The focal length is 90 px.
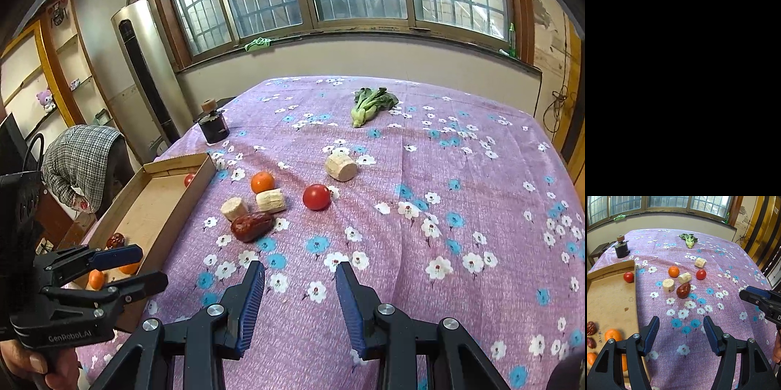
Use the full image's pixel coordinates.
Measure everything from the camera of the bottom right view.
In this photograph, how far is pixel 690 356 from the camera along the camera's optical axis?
14.9 centimetres

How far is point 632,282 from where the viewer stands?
0.23 m

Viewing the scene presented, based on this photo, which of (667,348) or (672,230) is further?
(672,230)

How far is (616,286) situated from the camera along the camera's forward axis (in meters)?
0.21

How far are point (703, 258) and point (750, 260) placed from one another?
0.42 m

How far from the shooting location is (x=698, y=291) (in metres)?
0.25

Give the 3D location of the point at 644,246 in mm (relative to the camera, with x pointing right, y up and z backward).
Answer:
(-183, 223, -366)

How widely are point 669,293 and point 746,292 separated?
0.18m

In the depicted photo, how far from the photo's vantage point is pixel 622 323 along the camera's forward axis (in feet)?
0.53

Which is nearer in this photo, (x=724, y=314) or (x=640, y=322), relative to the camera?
(x=640, y=322)

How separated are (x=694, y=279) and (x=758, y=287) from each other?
12.58 inches

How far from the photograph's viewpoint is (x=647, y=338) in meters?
0.07

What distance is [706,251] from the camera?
1.314 feet

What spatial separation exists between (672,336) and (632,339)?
11.5 centimetres

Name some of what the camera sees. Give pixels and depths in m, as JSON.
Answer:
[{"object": "purple flowered tablecloth", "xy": [705, 356], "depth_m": 0.152}, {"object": "tomato", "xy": [628, 277], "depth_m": 0.213}, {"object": "cardboard tray", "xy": [610, 300], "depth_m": 0.183}]

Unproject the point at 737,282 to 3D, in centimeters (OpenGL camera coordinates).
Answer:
(19.5, 4.0, -29.3)

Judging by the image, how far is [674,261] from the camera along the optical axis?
0.933 feet

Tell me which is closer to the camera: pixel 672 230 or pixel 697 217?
pixel 672 230
